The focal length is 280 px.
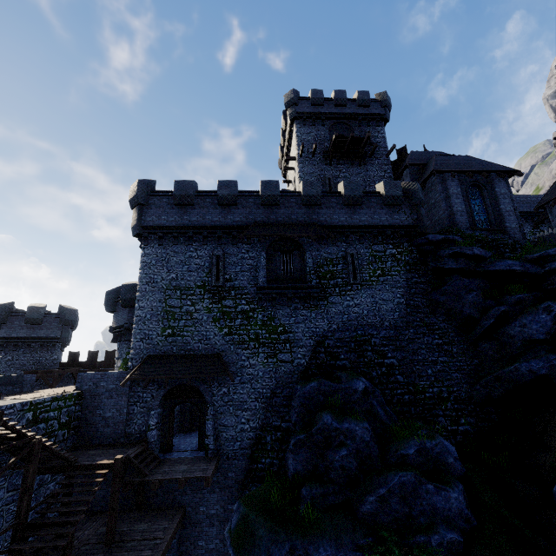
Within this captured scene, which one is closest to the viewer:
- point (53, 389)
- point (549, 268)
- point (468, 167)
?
point (549, 268)

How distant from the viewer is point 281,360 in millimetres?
17344

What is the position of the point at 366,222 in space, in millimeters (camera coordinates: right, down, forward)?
(6334, -3963, 19969)

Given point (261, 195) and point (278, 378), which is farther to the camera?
point (261, 195)

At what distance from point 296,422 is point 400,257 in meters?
13.0

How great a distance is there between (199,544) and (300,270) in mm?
16224

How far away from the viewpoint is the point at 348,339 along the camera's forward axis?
1761cm

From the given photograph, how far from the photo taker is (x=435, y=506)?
10945 mm

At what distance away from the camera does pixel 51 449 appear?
37.2 feet

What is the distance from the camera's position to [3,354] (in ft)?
88.6

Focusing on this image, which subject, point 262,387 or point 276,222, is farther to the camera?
point 276,222

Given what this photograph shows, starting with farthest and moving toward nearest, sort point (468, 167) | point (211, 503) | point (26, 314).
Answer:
point (26, 314)
point (468, 167)
point (211, 503)

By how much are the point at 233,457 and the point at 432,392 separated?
12184 millimetres

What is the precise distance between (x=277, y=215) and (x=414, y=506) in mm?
16908

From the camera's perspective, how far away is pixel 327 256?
19.5 m

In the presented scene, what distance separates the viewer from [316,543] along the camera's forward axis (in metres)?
10.4

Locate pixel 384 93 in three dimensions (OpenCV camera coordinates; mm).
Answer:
(11604, -20129, 30312)

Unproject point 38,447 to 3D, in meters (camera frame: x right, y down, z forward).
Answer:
(-9.05, 6.42, 10.51)

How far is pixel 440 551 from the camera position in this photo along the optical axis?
33.3ft

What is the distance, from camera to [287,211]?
1986 centimetres

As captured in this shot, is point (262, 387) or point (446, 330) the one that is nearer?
point (262, 387)

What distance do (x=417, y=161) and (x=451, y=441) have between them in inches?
889

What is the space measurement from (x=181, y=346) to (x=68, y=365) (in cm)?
2295
